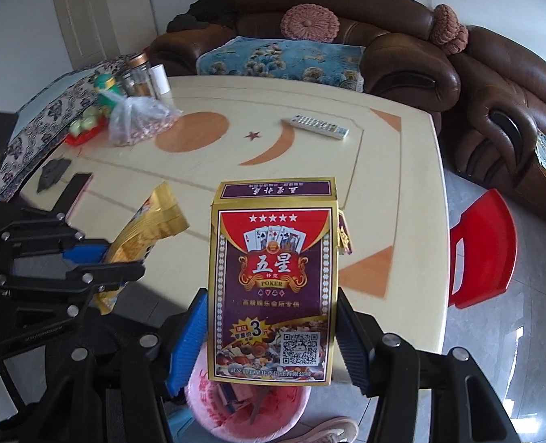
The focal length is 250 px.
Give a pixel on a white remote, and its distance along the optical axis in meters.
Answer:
(315,126), 0.557 meters

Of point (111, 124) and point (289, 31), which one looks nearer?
point (111, 124)

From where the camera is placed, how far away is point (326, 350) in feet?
0.329

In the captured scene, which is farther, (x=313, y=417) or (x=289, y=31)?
(x=289, y=31)

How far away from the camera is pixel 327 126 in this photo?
0.556 m

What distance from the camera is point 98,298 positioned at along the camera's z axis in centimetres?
15.9

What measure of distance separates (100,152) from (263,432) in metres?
0.860

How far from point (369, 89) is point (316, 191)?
46.90 inches

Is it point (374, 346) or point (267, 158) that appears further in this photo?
point (267, 158)

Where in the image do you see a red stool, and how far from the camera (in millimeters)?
(483,248), 421 millimeters

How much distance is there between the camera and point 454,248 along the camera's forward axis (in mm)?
563

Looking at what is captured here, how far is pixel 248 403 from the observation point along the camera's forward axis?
53.3 cm

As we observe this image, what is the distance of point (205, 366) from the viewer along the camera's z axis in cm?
48.5

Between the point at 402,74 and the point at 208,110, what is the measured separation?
88.1 centimetres

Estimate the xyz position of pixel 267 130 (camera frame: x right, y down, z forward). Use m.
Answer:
(-0.014, -0.225, 0.584)

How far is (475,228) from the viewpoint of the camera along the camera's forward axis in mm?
477

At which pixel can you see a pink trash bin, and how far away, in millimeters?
[244, 412], 506 millimeters

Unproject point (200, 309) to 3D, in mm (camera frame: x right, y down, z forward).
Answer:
(-32, 39, 102)

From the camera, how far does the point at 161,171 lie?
51.6cm

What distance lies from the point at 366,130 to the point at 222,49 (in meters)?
1.210
